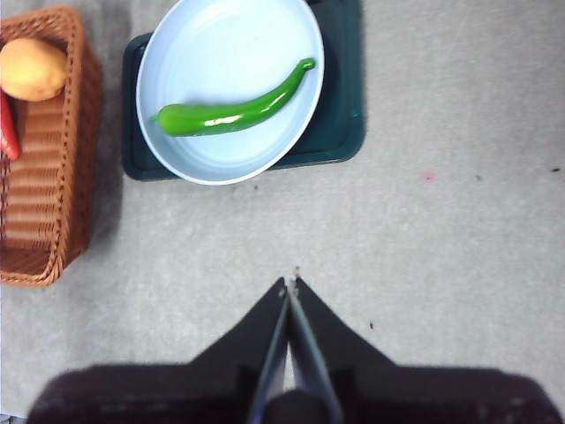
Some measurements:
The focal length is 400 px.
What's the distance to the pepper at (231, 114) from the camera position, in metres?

0.366 metres

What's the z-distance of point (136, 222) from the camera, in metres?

0.439 metres

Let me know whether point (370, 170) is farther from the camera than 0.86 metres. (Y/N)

N

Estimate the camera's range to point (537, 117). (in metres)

0.306 metres

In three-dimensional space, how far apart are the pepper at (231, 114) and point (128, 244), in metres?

0.192 metres

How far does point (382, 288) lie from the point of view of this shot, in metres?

0.339 metres

